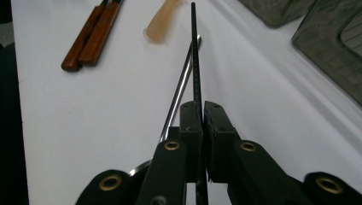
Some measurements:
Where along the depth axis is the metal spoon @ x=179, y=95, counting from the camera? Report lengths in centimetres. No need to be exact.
17 centimetres
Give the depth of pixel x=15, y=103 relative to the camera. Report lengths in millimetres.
197 millimetres
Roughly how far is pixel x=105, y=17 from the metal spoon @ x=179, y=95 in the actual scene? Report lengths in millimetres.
136 millimetres
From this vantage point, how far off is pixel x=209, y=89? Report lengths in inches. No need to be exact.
7 inches
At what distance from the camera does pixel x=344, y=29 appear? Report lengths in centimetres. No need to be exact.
14 centimetres
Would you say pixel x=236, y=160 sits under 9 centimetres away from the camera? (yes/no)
Yes
